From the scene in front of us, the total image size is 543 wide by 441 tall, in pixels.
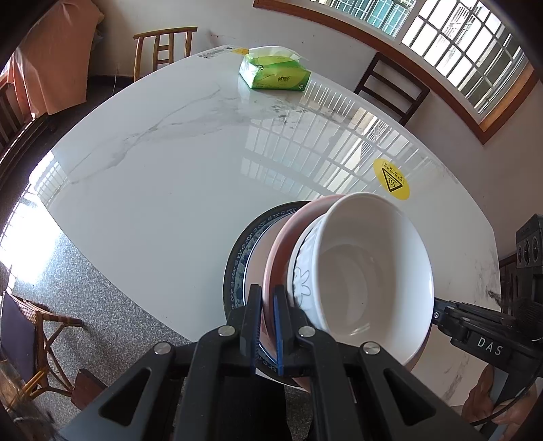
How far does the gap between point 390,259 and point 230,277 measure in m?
0.136

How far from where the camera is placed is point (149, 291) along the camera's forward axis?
0.180 m

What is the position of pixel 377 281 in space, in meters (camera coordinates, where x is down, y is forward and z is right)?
(0.037, 0.149, 0.089)

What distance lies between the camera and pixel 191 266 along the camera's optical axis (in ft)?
0.660

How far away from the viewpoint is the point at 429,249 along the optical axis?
298mm

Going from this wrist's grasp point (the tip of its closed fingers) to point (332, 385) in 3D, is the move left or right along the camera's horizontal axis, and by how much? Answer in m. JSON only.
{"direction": "right", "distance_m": 0.019}

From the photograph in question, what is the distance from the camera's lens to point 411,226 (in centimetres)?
13.0

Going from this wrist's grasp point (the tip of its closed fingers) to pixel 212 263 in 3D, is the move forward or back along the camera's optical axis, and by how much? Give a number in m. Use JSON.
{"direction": "forward", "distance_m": 0.077}

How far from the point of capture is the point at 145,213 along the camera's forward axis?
0.209 metres

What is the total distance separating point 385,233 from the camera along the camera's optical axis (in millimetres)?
141

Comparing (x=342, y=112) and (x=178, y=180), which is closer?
(x=178, y=180)

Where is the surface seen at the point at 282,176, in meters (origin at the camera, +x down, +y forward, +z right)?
(-0.078, 0.272, 0.020)

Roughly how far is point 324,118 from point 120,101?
0.423 meters

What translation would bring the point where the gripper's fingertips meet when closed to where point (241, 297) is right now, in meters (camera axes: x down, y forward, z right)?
(0.019, 0.042, -0.023)

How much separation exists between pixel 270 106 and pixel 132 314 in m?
0.919

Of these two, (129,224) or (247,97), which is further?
(247,97)

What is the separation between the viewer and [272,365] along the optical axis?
14.5 centimetres

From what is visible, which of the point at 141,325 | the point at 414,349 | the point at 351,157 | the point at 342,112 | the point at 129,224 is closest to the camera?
the point at 414,349

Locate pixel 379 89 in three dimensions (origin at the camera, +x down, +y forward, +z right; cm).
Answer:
(-77.2, 78.7, 59.1)

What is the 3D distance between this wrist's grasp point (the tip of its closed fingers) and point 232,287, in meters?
0.055

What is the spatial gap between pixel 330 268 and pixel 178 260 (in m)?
0.149

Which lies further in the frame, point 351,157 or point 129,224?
point 351,157

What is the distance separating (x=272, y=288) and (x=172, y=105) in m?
0.359

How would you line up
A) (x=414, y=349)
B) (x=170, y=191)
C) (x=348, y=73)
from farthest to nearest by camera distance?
(x=348, y=73), (x=170, y=191), (x=414, y=349)

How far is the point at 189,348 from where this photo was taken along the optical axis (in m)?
0.071

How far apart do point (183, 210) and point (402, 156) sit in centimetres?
47.9

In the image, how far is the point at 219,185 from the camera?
0.245 m
